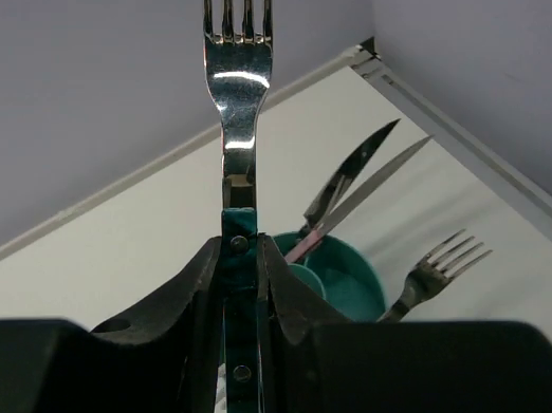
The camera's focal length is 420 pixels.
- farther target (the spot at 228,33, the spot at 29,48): The spot at 29,48.
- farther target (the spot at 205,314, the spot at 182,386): The spot at 205,314.
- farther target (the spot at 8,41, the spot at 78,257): The spot at 78,257.
